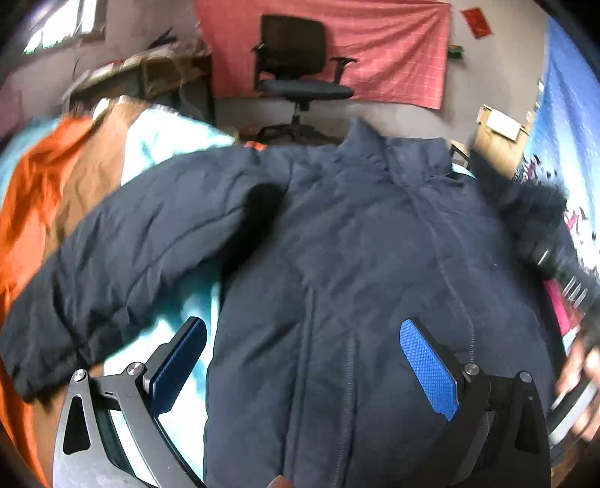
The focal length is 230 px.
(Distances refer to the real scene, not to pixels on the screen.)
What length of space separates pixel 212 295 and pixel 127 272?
3.67 inches

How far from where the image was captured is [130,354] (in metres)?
0.164

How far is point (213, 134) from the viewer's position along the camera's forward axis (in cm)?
31.4

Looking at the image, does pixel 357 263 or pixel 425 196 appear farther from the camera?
pixel 425 196

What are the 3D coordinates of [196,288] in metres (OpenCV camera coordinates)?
(-0.098, 0.034, 0.198)

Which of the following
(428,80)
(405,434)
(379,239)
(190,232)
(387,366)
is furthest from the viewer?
(428,80)

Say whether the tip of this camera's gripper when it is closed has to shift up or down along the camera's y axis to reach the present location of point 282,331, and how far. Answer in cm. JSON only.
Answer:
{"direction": "down", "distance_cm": 2.6}

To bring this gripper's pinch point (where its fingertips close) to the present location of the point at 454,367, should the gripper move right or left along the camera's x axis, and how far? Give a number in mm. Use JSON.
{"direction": "right", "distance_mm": 57}

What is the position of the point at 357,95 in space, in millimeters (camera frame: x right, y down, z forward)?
(432, -1186, 1425)

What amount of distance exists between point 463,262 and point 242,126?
5.858 feet

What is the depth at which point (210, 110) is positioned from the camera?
141.2cm

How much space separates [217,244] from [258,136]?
1.509 m

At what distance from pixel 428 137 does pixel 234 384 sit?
89.19 inches

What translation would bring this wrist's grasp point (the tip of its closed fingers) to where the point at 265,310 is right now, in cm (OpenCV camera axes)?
(-2.8, 1.1, 4.5)

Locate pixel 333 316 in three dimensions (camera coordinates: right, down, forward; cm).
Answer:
(2.6, 5.3, 18.0)

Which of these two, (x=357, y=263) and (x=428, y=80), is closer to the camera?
(x=357, y=263)

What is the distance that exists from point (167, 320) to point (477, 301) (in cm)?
33.5

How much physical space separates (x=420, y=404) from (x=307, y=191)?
25.0cm

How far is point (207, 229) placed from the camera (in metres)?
0.183

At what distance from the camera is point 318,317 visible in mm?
178

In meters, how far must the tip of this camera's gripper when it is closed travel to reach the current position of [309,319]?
0.050

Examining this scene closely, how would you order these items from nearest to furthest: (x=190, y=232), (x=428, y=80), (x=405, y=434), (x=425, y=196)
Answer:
(x=405, y=434)
(x=190, y=232)
(x=425, y=196)
(x=428, y=80)

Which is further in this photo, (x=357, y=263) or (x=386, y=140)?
(x=386, y=140)

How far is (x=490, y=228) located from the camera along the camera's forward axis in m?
0.309

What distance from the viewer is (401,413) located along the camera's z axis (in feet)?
0.400

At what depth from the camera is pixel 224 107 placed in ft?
4.667

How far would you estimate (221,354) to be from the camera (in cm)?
15.8
